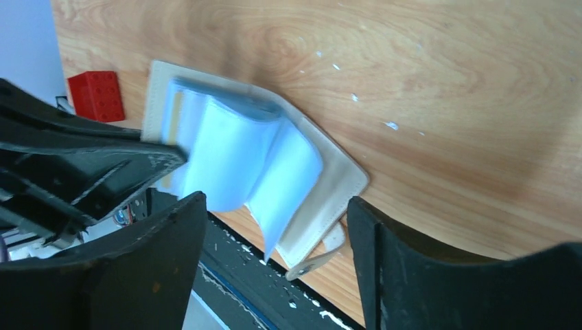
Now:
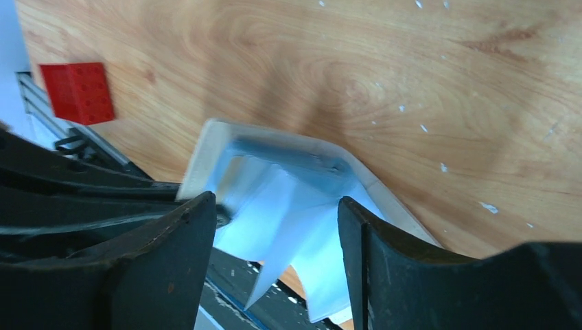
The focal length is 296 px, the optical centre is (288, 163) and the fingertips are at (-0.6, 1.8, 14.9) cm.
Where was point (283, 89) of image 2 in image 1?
[238, 59]
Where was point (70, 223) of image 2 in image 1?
[52, 147]
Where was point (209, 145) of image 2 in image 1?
[157, 84]
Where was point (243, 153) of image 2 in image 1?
[182, 88]
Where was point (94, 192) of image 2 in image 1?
[75, 131]
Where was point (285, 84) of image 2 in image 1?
[239, 55]
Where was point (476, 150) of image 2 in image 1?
[374, 76]
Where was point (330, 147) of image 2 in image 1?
[262, 91]
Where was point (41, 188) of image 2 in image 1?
[35, 124]
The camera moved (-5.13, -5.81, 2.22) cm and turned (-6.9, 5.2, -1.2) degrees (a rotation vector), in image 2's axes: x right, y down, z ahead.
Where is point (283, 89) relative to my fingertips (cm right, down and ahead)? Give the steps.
In image 1: (238, 59)
Lens distortion: small
Without the rotation = (238, 59) rotated by (6.9, -5.2, 1.2) degrees = (209, 13)
Shift in y = 13 - 89 = -76 px
Pixels from centre = 13 - 163 = -150 px
Depth = (focal length * move down - pixels from centre * move ahead) / shift = (296 * (-5.81) - (-150) * 2.22) / (-76) = (-1719.76 - (-333)) / (-76) = -1386.76 / (-76) = 18.2 cm
Right of the camera = (x - centre x) * depth / focal length = (283 - 288) * 18.2 / 296 = -0.3 cm
Down from the camera = (y - centre y) * depth / focal length = (89 - 163) * 18.2 / 296 = -4.5 cm
Offset = (right, down, depth) - fingertips = (-0.3, -4.5, 18.2) - (-0.6, 1.8, 14.9) = (0.3, -6.3, 3.3) cm
Between the fingers? no
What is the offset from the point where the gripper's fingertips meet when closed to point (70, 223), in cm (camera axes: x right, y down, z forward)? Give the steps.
In image 1: (52, 147)
Lens distortion: small
Without the rotation = (52, 147) rotated by (6.9, -5.2, 1.2) degrees = (1, 102)
Shift in y = 102 - 223 = -121 px
Pixels from centre = 102 - 163 = -61 px
Depth = (focal length * move down - pixels from centre * move ahead) / shift = (296 * (-5.81) - (-61) * 2.22) / (-121) = (-1719.76 - (-135.42)) / (-121) = -1584.34 / (-121) = 13.1 cm
Right of the camera ~ -9.8 cm
Down from the camera ~ 2.7 cm
Offset = (right, down, depth) - fingertips = (-9.8, 2.7, 13.1) - (-0.6, 1.8, 14.9) = (-9.2, 0.9, -1.8) cm
Between the fingers? no
